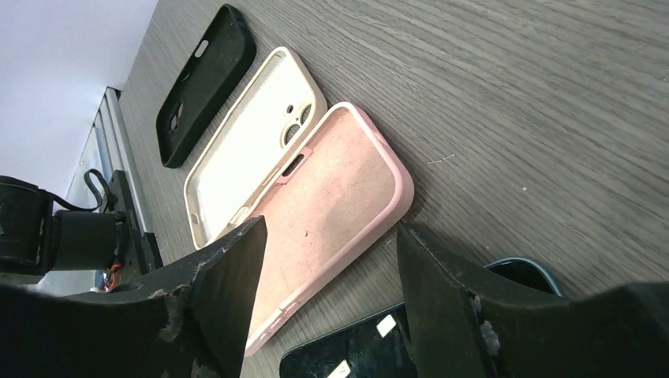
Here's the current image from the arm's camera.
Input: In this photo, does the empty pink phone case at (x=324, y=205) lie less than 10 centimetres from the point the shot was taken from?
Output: no
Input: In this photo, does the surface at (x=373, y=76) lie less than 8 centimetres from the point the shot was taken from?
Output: no
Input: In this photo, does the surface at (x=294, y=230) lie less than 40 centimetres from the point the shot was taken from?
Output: yes
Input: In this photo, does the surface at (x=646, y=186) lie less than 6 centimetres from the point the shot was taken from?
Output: no
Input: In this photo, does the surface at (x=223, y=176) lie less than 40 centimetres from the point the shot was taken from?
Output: yes
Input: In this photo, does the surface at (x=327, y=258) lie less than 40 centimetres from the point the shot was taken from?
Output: yes
